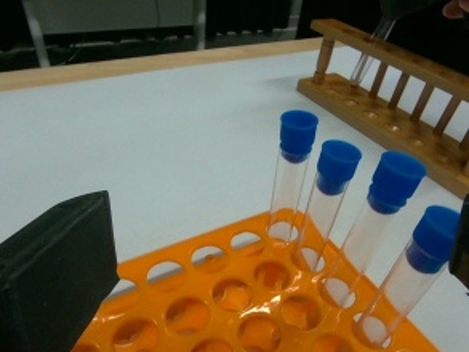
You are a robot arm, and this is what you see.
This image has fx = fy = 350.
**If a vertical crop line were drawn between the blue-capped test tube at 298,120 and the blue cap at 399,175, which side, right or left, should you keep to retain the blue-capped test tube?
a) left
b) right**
a

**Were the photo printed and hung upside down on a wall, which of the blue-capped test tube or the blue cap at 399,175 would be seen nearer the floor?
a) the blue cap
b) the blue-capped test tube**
b

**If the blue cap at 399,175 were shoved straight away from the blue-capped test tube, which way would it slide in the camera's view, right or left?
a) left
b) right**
b

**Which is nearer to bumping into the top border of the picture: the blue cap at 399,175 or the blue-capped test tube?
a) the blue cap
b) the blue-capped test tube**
b

